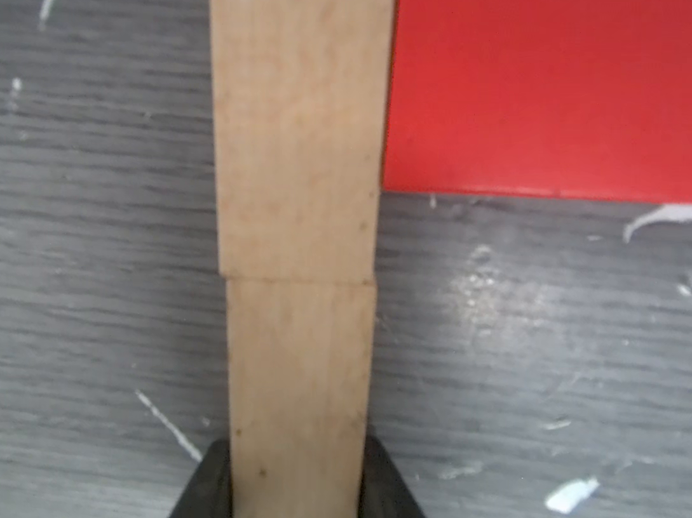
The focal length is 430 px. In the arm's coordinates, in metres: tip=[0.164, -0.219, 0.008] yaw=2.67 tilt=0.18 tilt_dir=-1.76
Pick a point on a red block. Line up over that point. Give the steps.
Red block: at (616, 75)
Spot straight below the gripper: (286, 466)
Gap right in the picture ≈ 0.044 m
Gap up in the picture ≈ 0.076 m
Picture right, in the arm's axes = (cos(yaw), sin(yaw)) = (cos(2.67), sin(2.67)) = (-0.891, 0.454)
Picture up, in the arm's axes = (-sin(yaw), cos(yaw)) = (-0.454, -0.891)
Move = gap right · picture right + gap up · picture up = 0.044 · (-0.891, 0.454) + 0.076 · (-0.454, -0.891) = (-0.074, -0.048) m
New position = tip + move = (0.164, -0.219) + (-0.074, -0.048) = (0.090, -0.267) m
Length of the move = √((-0.074)² + (-0.048)²) = 0.088 m
Lined up before the move (within 0.02 m)? 0.088 ≥ 0.02, so no
